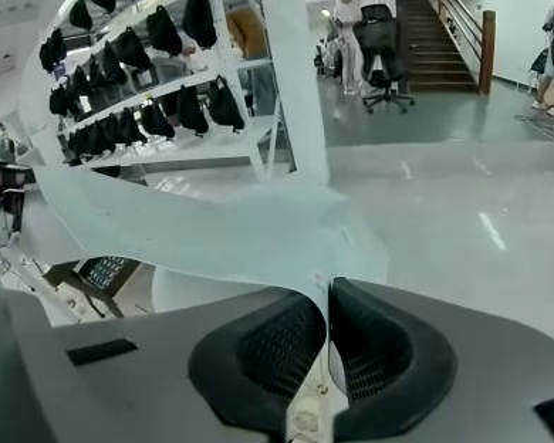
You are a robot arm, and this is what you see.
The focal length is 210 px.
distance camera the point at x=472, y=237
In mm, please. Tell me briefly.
The point at x=472, y=237 has a depth from the camera of 936 mm.
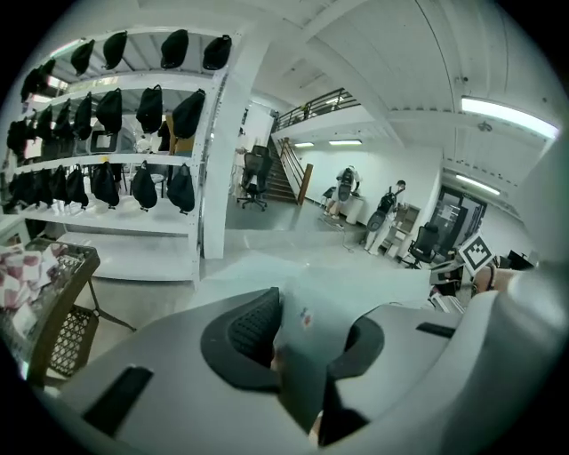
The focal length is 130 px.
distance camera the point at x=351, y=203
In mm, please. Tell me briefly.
The point at x=351, y=203 has a depth from the camera of 3493 mm.
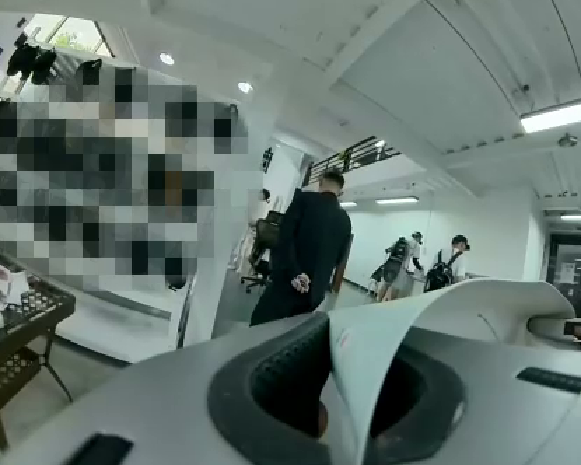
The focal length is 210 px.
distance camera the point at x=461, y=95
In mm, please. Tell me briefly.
The point at x=461, y=95 has a depth from the camera of 1362 mm.
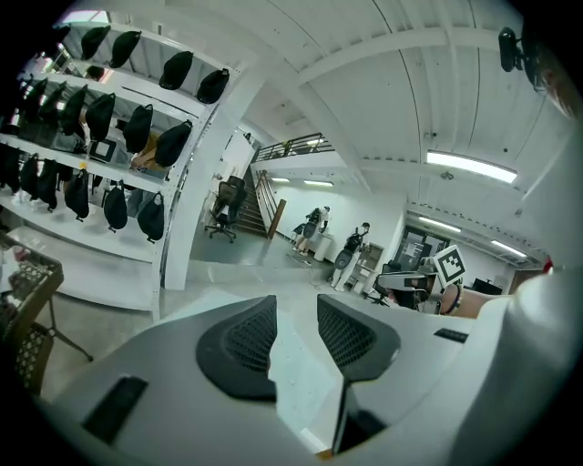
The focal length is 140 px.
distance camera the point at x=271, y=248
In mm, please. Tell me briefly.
The point at x=271, y=248 has a depth from the camera of 3209 mm.
